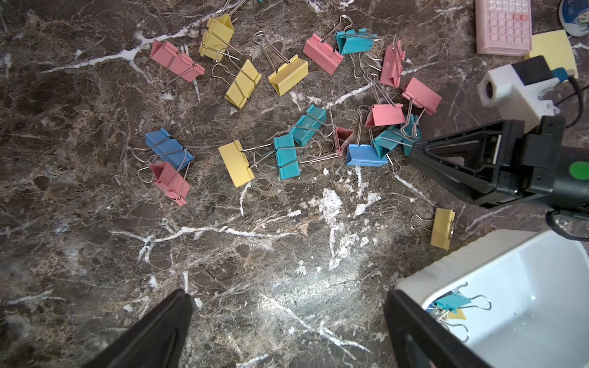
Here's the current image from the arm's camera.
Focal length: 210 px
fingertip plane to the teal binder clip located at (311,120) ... 21.2 centimetres
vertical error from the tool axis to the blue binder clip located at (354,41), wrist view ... up by 12.2 centimetres
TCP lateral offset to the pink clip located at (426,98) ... right by 19.1 centimetres
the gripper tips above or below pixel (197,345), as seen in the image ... above
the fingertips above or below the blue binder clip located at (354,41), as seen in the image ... below
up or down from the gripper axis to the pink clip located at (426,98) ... up
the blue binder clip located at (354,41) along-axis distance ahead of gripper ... 26.2 centimetres
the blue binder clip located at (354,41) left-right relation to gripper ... right
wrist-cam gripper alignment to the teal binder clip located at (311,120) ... right by 3.1 centimetres, then up by 3.5 centimetres
